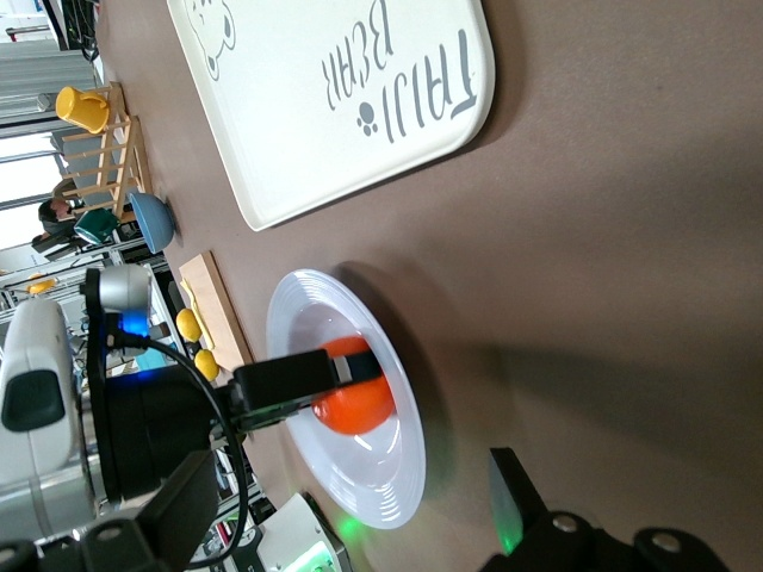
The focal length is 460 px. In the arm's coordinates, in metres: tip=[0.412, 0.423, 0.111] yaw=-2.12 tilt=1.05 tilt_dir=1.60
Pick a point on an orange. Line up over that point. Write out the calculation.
Orange: at (353, 410)
Going straight down, the gripper lands at: (554, 337)
Error right in the picture ≈ -0.109 m
Error up in the picture ≈ -0.123 m
Picture right, in the arm's axes = (cos(yaw), sin(yaw)) = (cos(-2.12), sin(-2.12)) = (-0.522, -0.853)
Picture up, in the arm's axes = (-sin(yaw), cos(yaw)) = (0.853, -0.522)
Move = error right × picture right + error up × picture up = -0.109 × (-0.522, -0.853) + (-0.123) × (0.853, -0.522) = (-0.048, 0.157) m
New position = tip + move = (0.412, 0.423) + (-0.048, 0.157) = (0.364, 0.580) m
Length of the move = √((-0.048)² + 0.157²) = 0.164 m
Already lined up (within 0.02 m)? 0.164 ≥ 0.02, so no
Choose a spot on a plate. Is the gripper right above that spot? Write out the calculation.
Plate: at (372, 471)
Going straight down, the gripper lands at: (554, 337)
Error right in the picture ≈ -0.119 m
Error up in the picture ≈ -0.227 m
Picture right, in the arm's axes = (cos(yaw), sin(yaw)) = (cos(-2.12), sin(-2.12)) = (-0.522, -0.853)
Picture up, in the arm's axes = (-sin(yaw), cos(yaw)) = (0.853, -0.522)
Move = error right × picture right + error up × picture up = -0.119 × (-0.522, -0.853) + (-0.227) × (0.853, -0.522) = (-0.132, 0.220) m
New position = tip + move = (0.412, 0.423) + (-0.132, 0.220) = (0.280, 0.643) m
Length of the move = √((-0.132)² + 0.220²) = 0.257 m
Lined up (within 0.02 m)? 0.257 ≥ 0.02, so no
